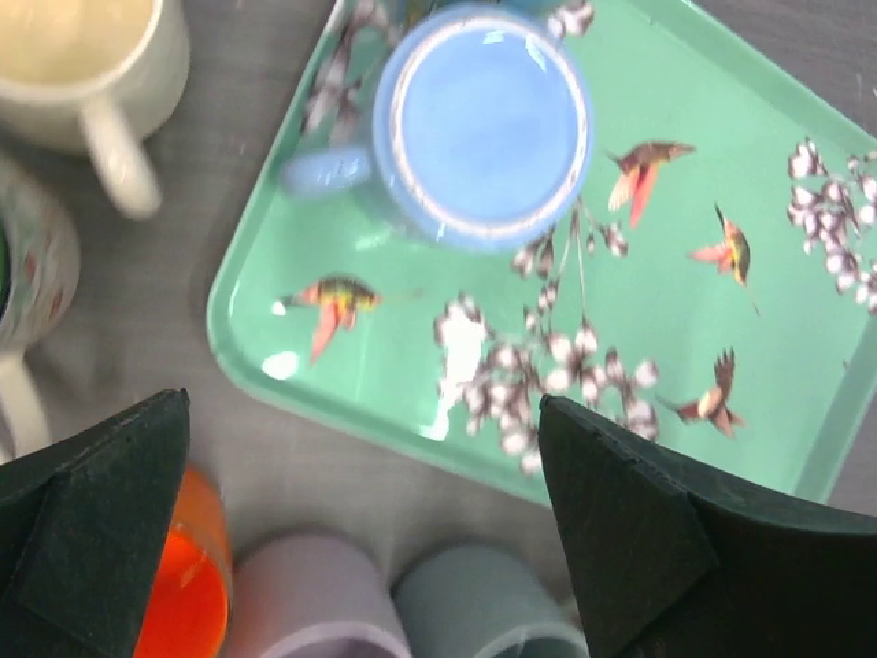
### With the camera turning rightward, would whatever is at the centre of the current view leave the shot earlier or later than the cream mug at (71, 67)?
Later.

### If you had to point to where the handle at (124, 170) is, would you point right or left of centre?
Left.

### If this photo were cropped to just its right half, would most of the handle survive the crop?
No.

